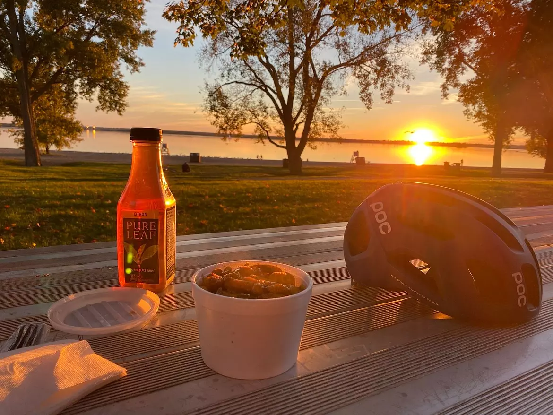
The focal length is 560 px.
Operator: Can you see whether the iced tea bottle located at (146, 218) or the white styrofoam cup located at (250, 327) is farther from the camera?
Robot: The iced tea bottle.
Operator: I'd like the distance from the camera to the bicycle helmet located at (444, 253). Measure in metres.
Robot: 0.668 metres.
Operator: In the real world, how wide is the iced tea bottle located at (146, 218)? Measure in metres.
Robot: 0.076 metres.
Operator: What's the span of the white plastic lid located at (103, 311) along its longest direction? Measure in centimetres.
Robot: 13.0 centimetres.
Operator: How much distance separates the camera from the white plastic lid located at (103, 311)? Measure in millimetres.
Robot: 659 millimetres.
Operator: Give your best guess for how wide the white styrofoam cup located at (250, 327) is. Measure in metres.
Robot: 0.113 metres.
